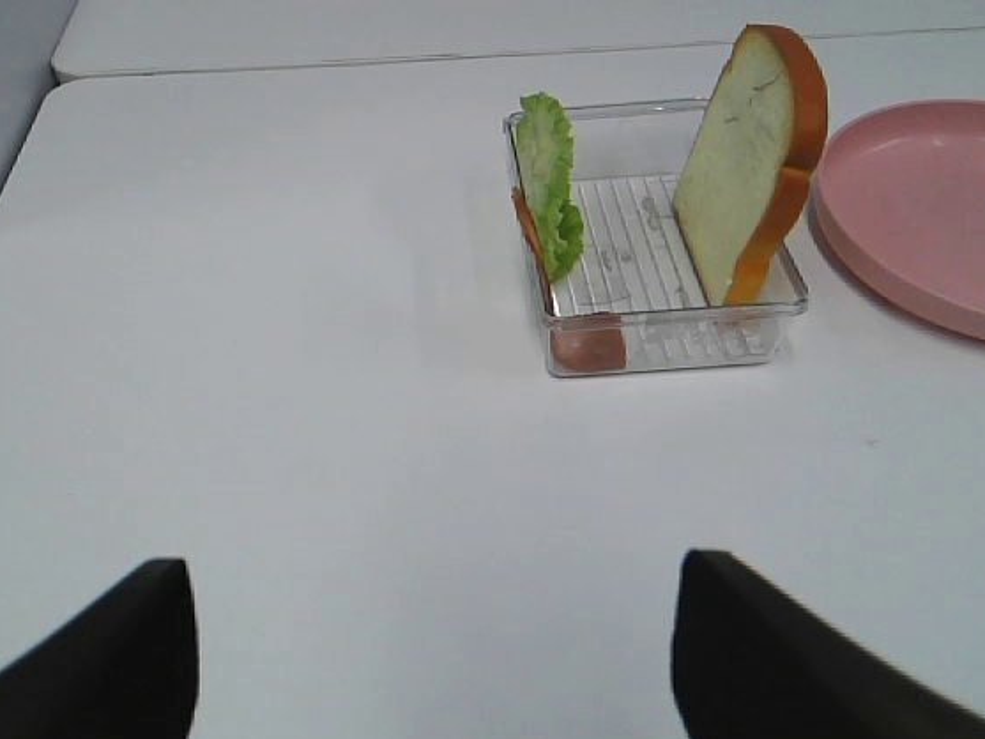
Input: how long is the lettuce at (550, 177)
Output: 10.6 cm
